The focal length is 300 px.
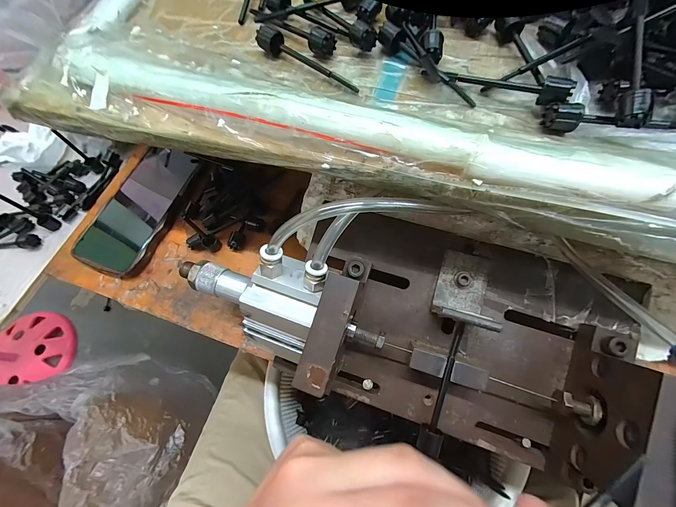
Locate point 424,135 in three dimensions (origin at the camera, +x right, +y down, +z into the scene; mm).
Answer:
(46, -63, 157)

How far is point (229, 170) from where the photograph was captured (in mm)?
335

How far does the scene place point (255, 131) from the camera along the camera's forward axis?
0.18 meters

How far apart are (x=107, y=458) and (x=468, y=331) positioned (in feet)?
2.04

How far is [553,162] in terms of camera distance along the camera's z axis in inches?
5.81

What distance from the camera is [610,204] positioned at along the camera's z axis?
5.76 inches

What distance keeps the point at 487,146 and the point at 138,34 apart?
0.27 m

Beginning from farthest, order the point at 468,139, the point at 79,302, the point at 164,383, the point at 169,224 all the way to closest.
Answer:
the point at 79,302 > the point at 164,383 > the point at 169,224 > the point at 468,139

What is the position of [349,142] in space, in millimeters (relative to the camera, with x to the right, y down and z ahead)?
(7, -64, 171)

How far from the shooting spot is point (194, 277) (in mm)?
223

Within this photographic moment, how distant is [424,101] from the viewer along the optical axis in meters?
0.19

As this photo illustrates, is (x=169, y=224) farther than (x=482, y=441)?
Yes

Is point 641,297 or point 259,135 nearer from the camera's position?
point 259,135

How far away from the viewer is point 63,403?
518 millimetres

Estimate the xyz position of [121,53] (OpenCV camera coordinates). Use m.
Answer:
(-0.155, -0.143, 0.212)

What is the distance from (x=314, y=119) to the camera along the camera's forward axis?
0.562ft

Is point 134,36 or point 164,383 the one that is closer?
point 134,36

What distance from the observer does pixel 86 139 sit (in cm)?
34.8

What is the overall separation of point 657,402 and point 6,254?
55.6cm

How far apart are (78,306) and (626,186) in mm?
1410

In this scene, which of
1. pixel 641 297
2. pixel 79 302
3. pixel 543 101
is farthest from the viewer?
pixel 79 302

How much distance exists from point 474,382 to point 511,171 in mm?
132

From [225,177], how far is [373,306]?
22.4 centimetres
